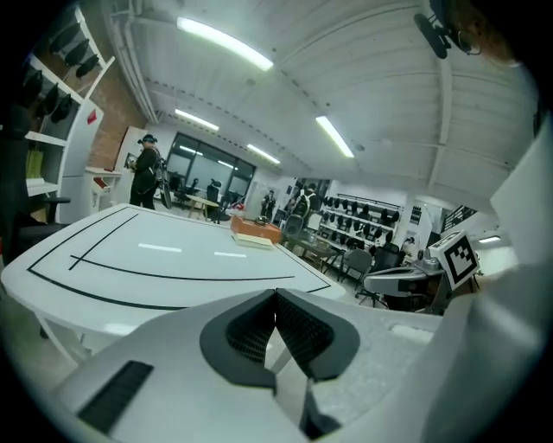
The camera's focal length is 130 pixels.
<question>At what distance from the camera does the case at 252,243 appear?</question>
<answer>53 centimeters or so.</answer>
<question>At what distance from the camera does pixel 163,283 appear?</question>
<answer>18 centimeters or so.</answer>
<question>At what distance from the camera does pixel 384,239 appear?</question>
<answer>240 centimeters or so.</answer>
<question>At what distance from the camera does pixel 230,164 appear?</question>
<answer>449 centimeters or so.</answer>
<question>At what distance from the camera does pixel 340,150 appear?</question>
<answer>277 centimeters or so.</answer>
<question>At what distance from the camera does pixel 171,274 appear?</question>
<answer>21 centimeters or so.</answer>
